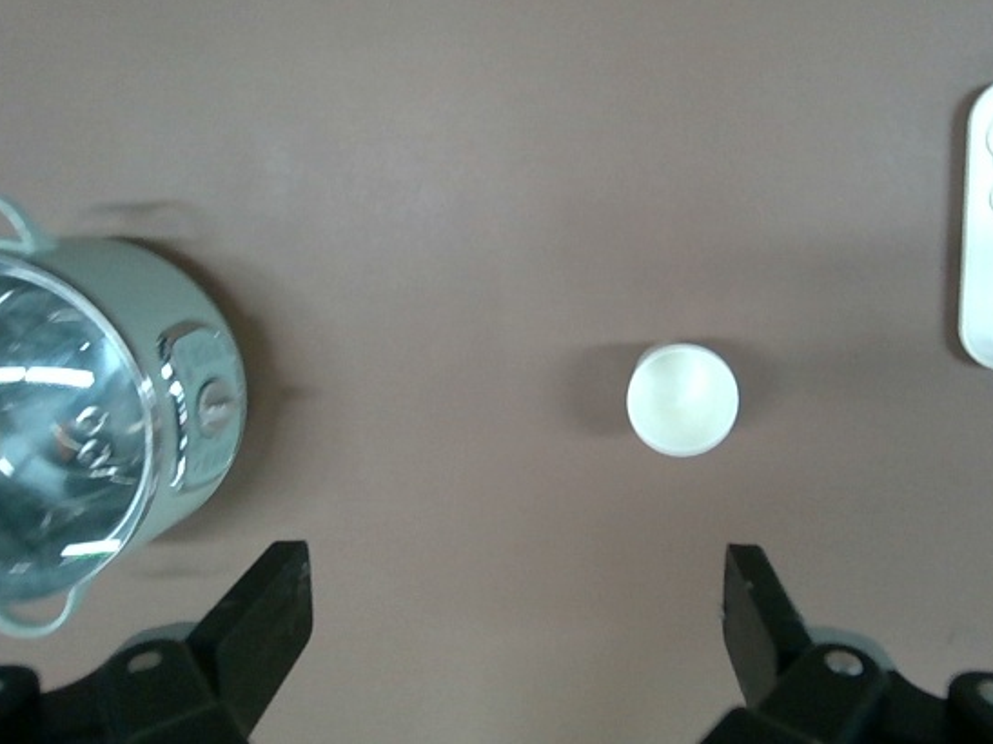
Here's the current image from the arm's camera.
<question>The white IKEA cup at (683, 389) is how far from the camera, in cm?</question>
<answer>48.7 centimeters or so.</answer>
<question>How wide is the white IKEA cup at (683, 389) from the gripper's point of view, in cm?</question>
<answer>7.7 centimeters wide.</answer>
